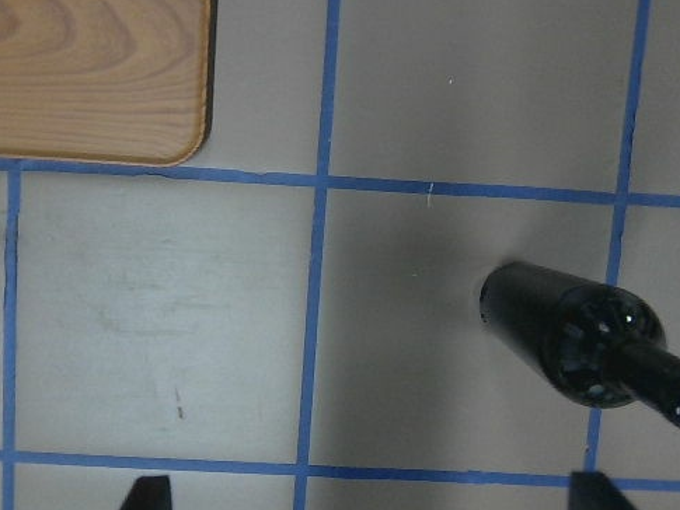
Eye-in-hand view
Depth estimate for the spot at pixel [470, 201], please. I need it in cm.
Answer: 52.2
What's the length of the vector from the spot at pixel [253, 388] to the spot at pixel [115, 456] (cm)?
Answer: 12.7
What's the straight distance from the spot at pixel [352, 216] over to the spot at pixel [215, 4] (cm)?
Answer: 19.4
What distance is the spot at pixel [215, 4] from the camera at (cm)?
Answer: 49.2
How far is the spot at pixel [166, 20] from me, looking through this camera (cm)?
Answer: 49.2
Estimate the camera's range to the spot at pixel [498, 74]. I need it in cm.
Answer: 51.1
